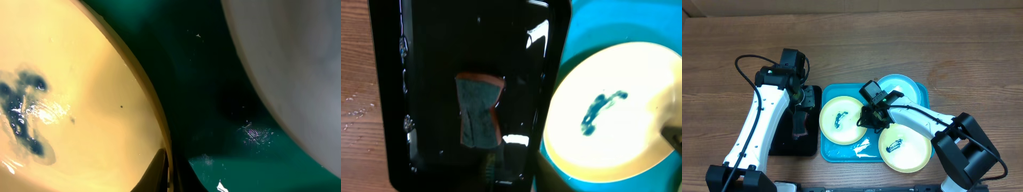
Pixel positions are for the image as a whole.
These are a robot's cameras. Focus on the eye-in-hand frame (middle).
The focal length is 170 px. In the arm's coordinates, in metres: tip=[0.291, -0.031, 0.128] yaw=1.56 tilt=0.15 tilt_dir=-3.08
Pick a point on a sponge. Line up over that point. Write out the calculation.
Sponge: pixel (480, 118)
Spot straight below the gripper: (512, 91)
Error right in the image ≈ -0.039 m
Error up in the image ≈ -0.028 m
Image right, in the arm's axes = (cos(yaw), sin(yaw)) = (cos(1.56), sin(1.56)) = (0.011, 1.000)
Image up, in the arm's axes = (-sin(yaw), cos(yaw)) = (-1.000, 0.011)
Move = error right * image right + error up * image up = -0.039 * (0.011, 1.000) + (-0.028) * (-1.000, 0.011) = (0.028, -0.039) m
Goal = tip + move = (0.291, -0.031) + (0.028, -0.039) = (0.319, -0.070) m
Distance to move = sqrt(0.028^2 + (-0.039)^2) = 0.048 m
Lined up already (within 0.02 m)? 0.048 >= 0.02, so no
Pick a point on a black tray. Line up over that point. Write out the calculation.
Black tray: pixel (426, 80)
Spot straight below the gripper: (512, 91)
Error right in the image ≈ -0.109 m
Error up in the image ≈ 0.013 m
Image right, in the arm's axes = (cos(yaw), sin(yaw)) = (cos(1.56), sin(1.56)) = (0.011, 1.000)
Image up, in the arm's axes = (-sin(yaw), cos(yaw)) = (-1.000, 0.011)
Move = error right * image right + error up * image up = -0.109 * (0.011, 1.000) + 0.013 * (-1.000, 0.011) = (-0.014, -0.109) m
Goal = tip + move = (0.291, -0.031) + (-0.014, -0.109) = (0.277, -0.140) m
Distance to move = sqrt((-0.014)^2 + (-0.109)^2) = 0.110 m
Lined up already (within 0.02 m)? 0.110 >= 0.02, so no
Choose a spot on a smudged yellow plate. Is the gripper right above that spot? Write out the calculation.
Smudged yellow plate: pixel (607, 107)
Spot straight below the gripper: (512, 91)
Error right in the image ≈ 0.124 m
Error up in the image ≈ -0.020 m
Image right, in the arm's axes = (cos(yaw), sin(yaw)) = (cos(1.56), sin(1.56)) = (0.011, 1.000)
Image up, in the arm's axes = (-sin(yaw), cos(yaw)) = (-1.000, 0.011)
Move = error right * image right + error up * image up = 0.124 * (0.011, 1.000) + (-0.020) * (-1.000, 0.011) = (0.021, 0.124) m
Goal = tip + move = (0.291, -0.031) + (0.021, 0.124) = (0.312, 0.093) m
Distance to move = sqrt(0.021^2 + 0.124^2) = 0.126 m
Lined up (within 0.02 m)? 0.126 >= 0.02, so no
